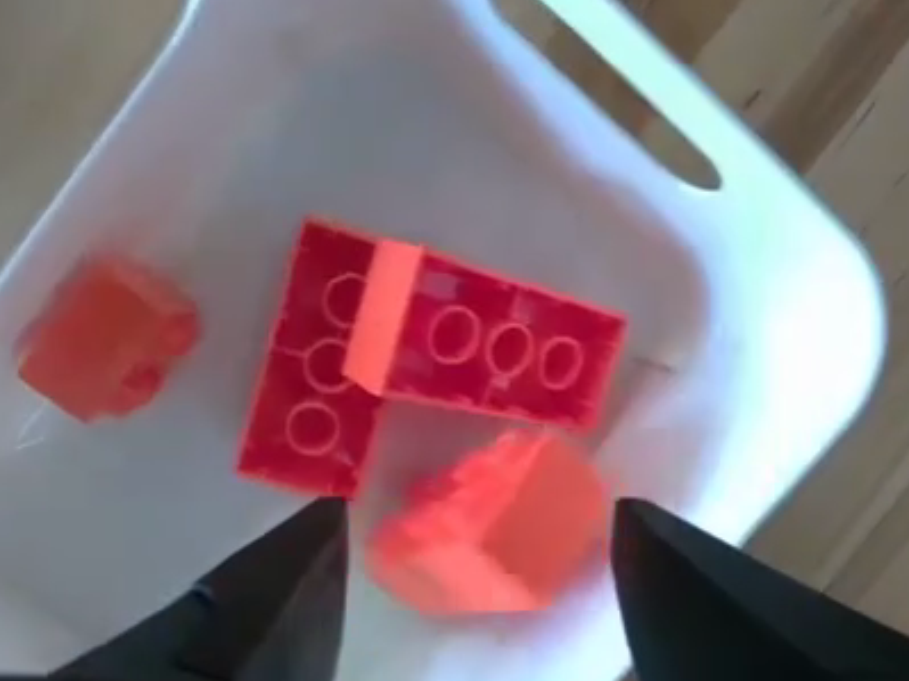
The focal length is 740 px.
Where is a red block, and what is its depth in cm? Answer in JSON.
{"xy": [315, 413], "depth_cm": 18.4}
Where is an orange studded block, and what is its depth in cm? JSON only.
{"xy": [117, 324], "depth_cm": 16.9}
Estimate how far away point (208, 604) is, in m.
0.070
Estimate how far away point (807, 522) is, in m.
0.230
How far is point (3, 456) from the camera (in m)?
0.206
